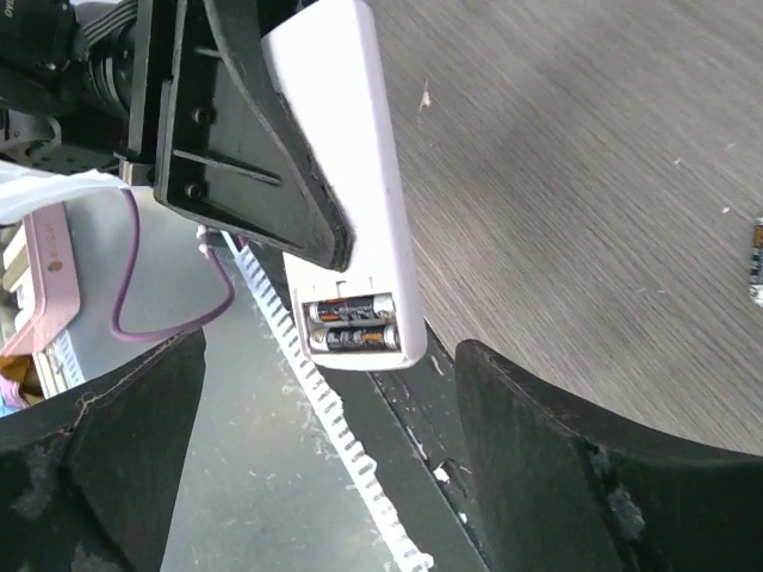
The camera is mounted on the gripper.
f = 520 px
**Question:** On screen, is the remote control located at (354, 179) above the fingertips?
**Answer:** yes

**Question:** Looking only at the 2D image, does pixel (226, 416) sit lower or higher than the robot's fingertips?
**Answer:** lower

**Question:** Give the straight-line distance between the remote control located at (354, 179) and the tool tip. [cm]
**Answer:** roughly 6.3 cm

